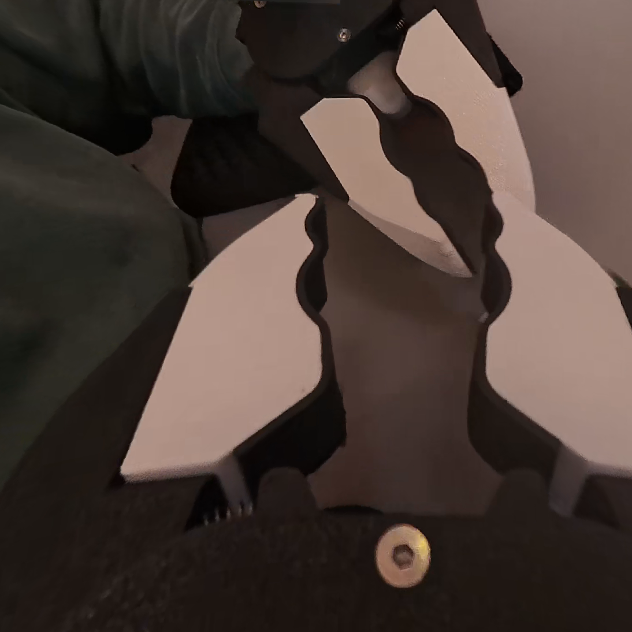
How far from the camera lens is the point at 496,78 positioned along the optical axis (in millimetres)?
146

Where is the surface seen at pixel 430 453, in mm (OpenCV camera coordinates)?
(51, 58, 209)

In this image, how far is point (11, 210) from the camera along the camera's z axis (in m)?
0.275

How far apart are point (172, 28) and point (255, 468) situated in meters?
0.340

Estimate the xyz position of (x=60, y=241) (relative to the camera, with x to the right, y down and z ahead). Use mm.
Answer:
(-135, -44, 281)

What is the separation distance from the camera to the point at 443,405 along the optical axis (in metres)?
0.210

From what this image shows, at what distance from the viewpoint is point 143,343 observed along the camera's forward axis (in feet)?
0.292

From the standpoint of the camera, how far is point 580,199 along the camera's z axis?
191mm

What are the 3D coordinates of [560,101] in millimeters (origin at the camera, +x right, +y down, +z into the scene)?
(128, -112, 209)

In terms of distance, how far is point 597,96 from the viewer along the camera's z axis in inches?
7.78

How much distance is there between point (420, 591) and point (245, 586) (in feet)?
0.058

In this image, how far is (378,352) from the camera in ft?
0.790

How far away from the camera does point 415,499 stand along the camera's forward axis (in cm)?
20.9

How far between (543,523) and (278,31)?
0.190 metres

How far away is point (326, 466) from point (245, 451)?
179mm

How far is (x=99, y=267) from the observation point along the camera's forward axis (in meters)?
0.284
